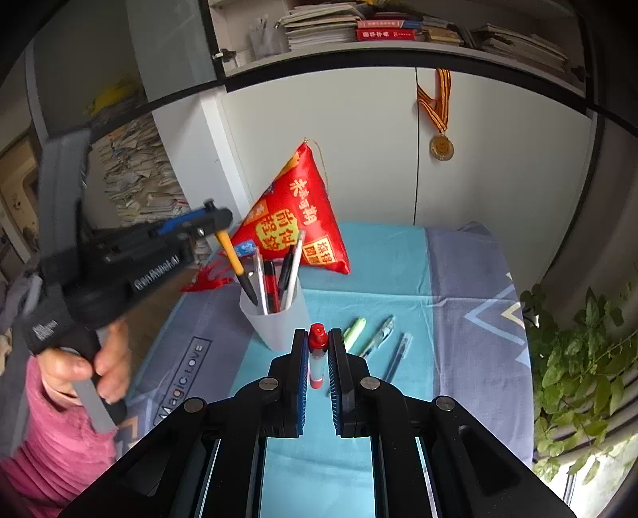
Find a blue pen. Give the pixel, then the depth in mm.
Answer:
(399, 355), 283 mm

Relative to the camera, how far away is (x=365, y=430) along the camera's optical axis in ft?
0.223

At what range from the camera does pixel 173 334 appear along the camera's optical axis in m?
0.356

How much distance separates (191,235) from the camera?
147 millimetres

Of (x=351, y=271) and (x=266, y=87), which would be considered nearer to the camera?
(x=351, y=271)

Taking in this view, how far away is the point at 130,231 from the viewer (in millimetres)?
154

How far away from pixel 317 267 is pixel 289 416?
34.8 cm

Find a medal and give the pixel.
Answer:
(442,148)

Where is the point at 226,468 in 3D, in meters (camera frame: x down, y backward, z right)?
(0.048, -0.043, -0.022)

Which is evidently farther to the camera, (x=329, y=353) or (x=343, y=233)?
(x=343, y=233)

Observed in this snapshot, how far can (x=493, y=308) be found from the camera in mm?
296

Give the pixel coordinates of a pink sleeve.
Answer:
(60, 430)

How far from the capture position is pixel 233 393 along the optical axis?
28.1cm

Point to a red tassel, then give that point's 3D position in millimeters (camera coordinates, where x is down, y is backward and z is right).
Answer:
[207, 279], at (14, -432, -205)

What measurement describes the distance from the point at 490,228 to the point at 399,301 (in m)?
0.493

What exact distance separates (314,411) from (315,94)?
0.635 meters

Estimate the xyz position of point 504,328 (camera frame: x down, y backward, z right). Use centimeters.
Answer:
(8.0, -27.1, 26.9)

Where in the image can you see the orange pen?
(235,263)

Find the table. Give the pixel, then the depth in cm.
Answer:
(459,287), 33.5 cm

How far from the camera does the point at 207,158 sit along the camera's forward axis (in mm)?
633

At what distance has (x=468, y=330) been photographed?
28.5 cm

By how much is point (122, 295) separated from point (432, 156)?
641 mm

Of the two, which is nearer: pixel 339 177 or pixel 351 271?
pixel 351 271
